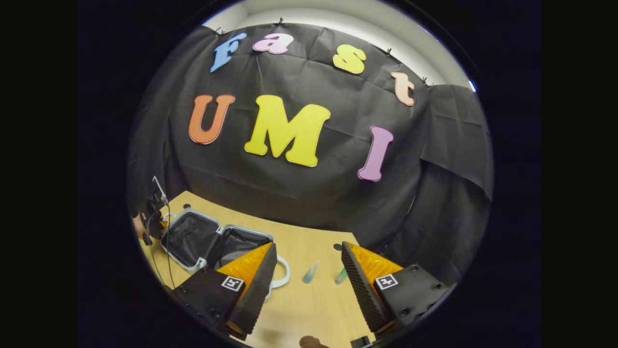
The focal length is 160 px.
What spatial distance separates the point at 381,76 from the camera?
625 millimetres

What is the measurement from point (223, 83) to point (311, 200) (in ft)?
2.956

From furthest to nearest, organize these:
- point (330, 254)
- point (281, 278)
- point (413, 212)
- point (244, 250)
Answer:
point (413, 212), point (330, 254), point (244, 250), point (281, 278)

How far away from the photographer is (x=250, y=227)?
0.681m

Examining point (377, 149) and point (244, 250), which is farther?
point (377, 149)

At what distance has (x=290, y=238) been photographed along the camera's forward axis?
690 millimetres

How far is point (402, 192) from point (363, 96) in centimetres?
70.5

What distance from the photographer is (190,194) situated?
0.749m

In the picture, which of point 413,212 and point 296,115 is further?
point 413,212

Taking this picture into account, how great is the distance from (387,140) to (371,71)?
0.481 metres

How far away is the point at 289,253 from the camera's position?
0.582 m

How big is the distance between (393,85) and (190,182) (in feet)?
4.643

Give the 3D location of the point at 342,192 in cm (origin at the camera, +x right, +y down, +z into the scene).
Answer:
(16.5, 9.0, 76.3)

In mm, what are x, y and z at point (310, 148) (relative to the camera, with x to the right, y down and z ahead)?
(1, -148, 693)

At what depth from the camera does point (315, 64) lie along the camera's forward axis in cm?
58.3

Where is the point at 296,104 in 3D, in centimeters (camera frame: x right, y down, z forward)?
(-6.5, -38.7, 64.0)

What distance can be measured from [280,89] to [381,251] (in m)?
1.415

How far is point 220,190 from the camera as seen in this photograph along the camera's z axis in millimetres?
752

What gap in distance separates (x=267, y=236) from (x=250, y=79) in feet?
2.911

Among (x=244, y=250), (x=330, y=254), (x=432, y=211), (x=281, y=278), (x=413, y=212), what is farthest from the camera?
(x=413, y=212)

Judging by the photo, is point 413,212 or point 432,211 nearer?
point 432,211

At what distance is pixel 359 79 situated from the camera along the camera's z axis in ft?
2.056

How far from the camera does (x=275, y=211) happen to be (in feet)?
2.541
